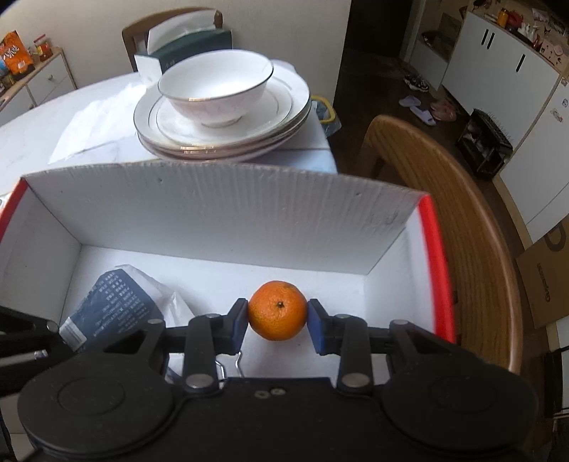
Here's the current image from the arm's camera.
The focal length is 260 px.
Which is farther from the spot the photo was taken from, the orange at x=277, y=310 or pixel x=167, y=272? Pixel x=167, y=272
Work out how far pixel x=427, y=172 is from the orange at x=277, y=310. Approx. 11 inches
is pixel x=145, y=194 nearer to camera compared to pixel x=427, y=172 Yes
